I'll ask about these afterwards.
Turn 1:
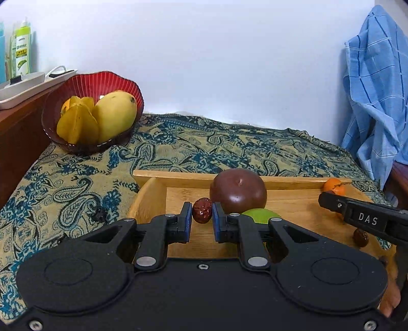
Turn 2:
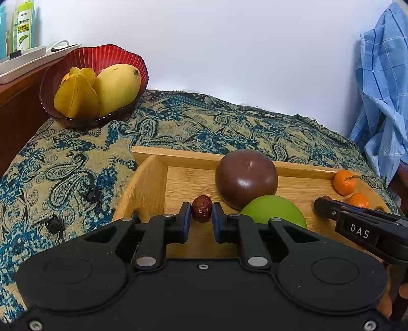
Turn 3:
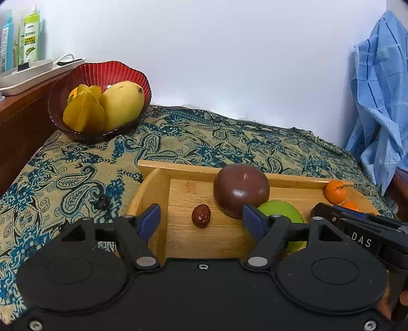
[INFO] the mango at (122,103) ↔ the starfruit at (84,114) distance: 6.8 centimeters
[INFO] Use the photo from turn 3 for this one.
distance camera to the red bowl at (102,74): 36.6 centimeters
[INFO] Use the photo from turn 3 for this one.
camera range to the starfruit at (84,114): 24.4 centimeters
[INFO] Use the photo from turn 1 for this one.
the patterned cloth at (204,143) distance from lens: 36.7 centimeters
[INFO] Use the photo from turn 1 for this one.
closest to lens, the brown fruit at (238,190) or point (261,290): point (261,290)
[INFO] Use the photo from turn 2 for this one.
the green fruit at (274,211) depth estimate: 12.3 centimeters
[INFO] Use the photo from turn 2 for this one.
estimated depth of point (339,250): 5.6 centimeters
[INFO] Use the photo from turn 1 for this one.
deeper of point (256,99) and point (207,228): point (256,99)
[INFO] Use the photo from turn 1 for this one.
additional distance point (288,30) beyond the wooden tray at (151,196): 23.9 centimeters
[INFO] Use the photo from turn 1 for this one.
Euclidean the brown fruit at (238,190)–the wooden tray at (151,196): 9.2 centimeters
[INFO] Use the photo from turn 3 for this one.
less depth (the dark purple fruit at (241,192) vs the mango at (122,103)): the dark purple fruit
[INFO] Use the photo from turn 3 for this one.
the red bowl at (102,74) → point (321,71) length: 65.0 centimeters
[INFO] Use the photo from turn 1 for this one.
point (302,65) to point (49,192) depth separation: 29.2 centimeters
